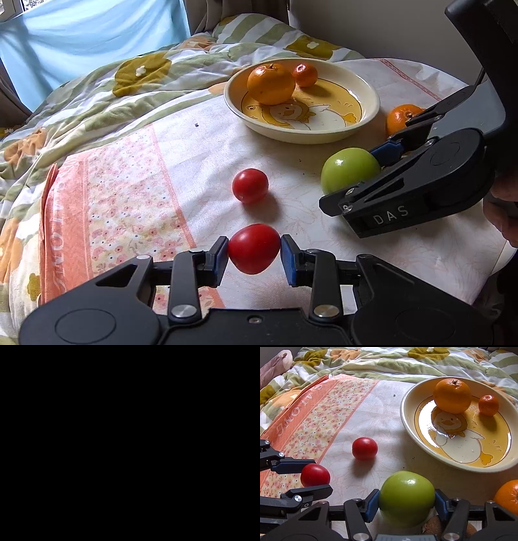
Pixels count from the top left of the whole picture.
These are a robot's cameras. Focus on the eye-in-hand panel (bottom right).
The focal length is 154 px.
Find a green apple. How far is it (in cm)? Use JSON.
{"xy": [406, 497], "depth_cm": 11.4}
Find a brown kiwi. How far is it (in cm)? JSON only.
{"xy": [432, 526], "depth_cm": 11.4}
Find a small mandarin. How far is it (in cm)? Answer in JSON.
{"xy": [488, 405], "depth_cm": 21.7}
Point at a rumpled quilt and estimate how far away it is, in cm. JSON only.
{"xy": [382, 357], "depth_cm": 78.7}
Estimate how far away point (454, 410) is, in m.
0.22
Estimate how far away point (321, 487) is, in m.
0.14
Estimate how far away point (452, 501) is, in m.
0.10
